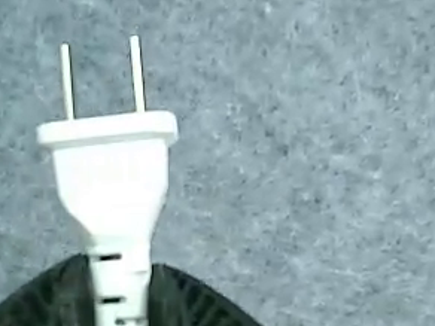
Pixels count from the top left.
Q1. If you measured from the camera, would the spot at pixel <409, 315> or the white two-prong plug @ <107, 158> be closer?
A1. The white two-prong plug @ <107, 158>.

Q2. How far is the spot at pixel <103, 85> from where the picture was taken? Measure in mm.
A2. 181 mm.

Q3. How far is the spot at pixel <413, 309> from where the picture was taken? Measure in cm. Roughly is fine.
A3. 20 cm.

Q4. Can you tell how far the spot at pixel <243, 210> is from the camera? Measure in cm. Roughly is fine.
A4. 19 cm.

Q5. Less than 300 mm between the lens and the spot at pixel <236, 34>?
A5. Yes.

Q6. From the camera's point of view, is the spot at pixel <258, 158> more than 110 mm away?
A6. Yes.

